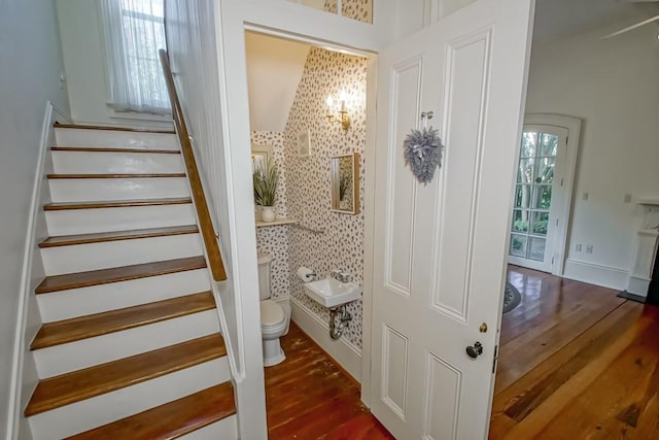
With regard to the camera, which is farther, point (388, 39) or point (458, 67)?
point (388, 39)

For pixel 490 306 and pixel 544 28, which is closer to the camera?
pixel 490 306

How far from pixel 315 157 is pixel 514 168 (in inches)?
70.0

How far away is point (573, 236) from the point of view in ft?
13.1

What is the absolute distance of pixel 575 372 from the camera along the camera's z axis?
2109 mm

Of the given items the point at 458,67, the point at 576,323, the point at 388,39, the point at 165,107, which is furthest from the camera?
the point at 165,107

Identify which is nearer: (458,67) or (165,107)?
(458,67)

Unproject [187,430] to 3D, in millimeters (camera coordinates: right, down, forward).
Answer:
(-659, 977, 1304)

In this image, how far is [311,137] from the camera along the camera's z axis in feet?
8.31

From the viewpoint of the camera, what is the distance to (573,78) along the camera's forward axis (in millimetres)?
3805

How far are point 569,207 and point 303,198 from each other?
152 inches

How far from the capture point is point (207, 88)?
1397mm

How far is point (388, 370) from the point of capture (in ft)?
5.35

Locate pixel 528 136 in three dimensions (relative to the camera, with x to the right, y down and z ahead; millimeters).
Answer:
(3152, -1320, 4434)

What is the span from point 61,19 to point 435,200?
4.14 m

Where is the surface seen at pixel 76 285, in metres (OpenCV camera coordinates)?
(-1.32, 0.34, 1.47)

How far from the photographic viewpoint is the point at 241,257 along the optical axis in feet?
4.32

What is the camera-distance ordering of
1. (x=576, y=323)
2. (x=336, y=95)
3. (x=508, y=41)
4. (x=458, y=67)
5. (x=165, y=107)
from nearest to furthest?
1. (x=508, y=41)
2. (x=458, y=67)
3. (x=336, y=95)
4. (x=576, y=323)
5. (x=165, y=107)

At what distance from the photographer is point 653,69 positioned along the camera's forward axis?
3.14 metres

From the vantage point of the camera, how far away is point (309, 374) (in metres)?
2.26

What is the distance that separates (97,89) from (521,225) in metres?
6.18

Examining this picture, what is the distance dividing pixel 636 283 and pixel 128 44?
6570 mm

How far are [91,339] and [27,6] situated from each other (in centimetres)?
226
